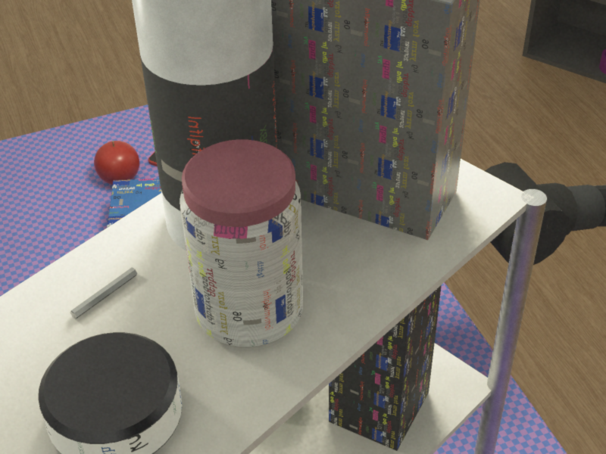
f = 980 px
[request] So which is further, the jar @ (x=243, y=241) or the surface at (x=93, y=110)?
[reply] surface at (x=93, y=110)
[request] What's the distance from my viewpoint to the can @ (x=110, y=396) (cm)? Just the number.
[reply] 59.0
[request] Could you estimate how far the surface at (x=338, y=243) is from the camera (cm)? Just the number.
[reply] 73.3
